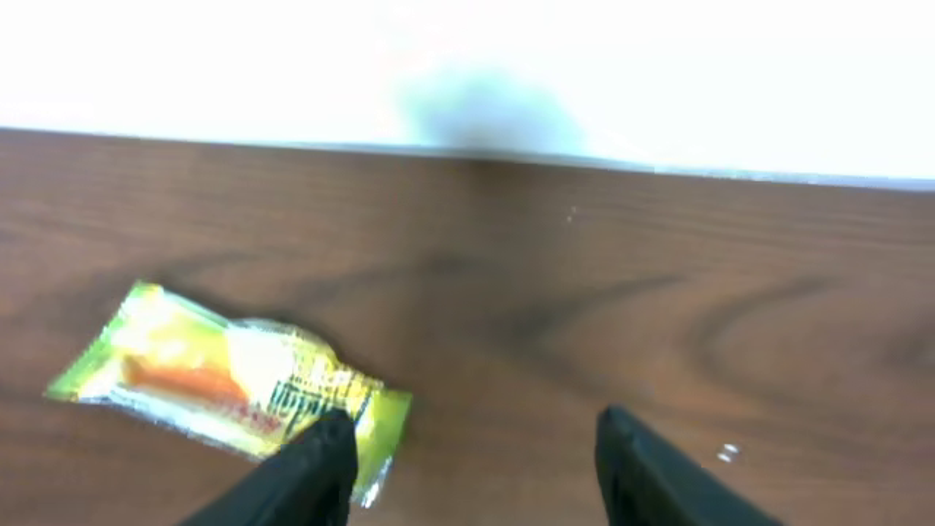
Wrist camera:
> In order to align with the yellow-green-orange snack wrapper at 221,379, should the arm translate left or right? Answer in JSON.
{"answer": "left"}
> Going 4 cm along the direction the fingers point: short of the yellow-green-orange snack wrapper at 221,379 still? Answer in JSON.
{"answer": true}
